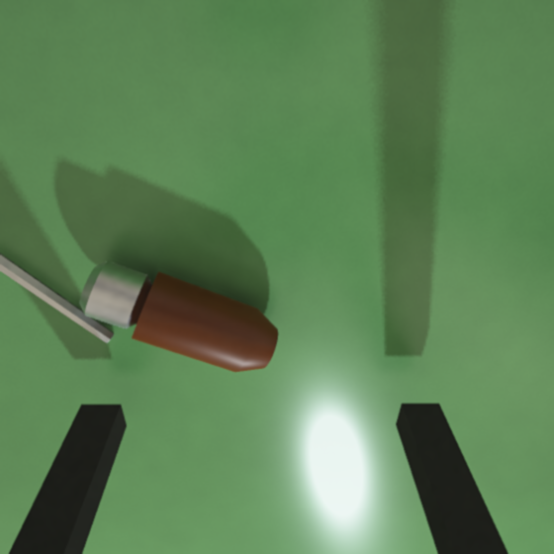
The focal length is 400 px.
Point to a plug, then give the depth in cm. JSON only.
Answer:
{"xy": [180, 318], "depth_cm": 9.5}

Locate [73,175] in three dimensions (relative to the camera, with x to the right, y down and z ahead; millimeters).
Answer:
(-47, -23, 93)

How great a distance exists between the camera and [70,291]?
109mm

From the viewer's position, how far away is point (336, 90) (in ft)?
0.28

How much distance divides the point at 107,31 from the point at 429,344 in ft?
0.38

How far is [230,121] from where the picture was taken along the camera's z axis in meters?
0.09

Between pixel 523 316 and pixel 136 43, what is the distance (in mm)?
122

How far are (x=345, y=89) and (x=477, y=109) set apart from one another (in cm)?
3.0

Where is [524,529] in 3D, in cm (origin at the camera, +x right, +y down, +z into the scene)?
(11.3, 11.5, 18.3)

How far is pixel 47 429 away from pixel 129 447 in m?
0.03

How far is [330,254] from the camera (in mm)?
105

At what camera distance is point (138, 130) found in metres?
0.09

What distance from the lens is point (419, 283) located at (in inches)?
4.37

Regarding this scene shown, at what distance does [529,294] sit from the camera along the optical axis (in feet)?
0.37

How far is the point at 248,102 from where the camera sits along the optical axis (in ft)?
0.28

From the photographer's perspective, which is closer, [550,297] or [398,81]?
[398,81]

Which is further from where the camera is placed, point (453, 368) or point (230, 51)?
point (453, 368)

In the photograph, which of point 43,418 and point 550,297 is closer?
point 550,297
